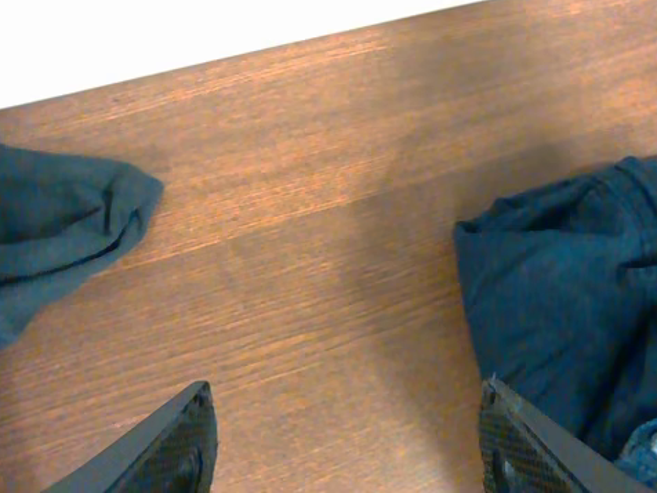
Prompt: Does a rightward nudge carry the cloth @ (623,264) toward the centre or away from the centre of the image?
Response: Away from the centre.

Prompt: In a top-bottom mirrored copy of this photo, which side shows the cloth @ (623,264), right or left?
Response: Right.

